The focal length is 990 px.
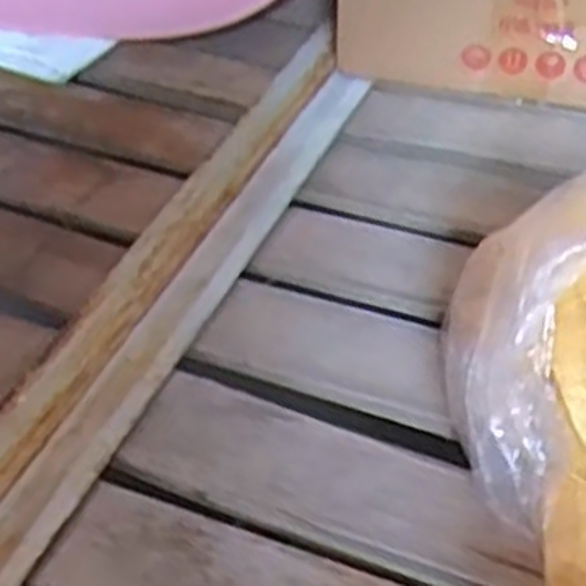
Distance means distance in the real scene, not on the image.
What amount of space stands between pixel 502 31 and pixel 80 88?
12.03 inches

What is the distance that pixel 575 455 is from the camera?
401mm

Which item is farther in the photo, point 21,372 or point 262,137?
point 262,137

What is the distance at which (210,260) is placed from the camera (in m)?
0.564

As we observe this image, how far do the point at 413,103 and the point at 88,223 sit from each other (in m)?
0.246

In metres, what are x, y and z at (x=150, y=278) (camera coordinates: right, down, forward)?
(-0.080, -0.008, 0.552)

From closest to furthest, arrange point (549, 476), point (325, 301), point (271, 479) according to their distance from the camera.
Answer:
point (549, 476)
point (271, 479)
point (325, 301)

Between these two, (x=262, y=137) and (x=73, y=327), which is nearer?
(x=73, y=327)

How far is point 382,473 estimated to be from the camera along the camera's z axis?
1.456 feet

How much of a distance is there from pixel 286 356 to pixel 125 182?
0.626 feet

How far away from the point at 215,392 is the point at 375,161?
21.8 cm

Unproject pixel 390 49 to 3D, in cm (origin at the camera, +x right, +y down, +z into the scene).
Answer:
(7.0, -17.5, 70.7)

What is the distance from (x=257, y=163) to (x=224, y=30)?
0.188 metres

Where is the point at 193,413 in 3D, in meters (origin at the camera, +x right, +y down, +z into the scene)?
(-0.048, 0.058, 0.477)

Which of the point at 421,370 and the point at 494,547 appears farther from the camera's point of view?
the point at 421,370

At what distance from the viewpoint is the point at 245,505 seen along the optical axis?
433 mm

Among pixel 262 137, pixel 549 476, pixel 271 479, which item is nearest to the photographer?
pixel 549 476

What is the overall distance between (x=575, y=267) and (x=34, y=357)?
0.273 meters

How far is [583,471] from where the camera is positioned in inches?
15.69

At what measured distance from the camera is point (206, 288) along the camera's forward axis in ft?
1.784

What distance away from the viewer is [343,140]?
65.1 cm

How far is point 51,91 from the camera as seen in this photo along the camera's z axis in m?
0.723

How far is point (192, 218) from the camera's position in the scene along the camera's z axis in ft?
1.943
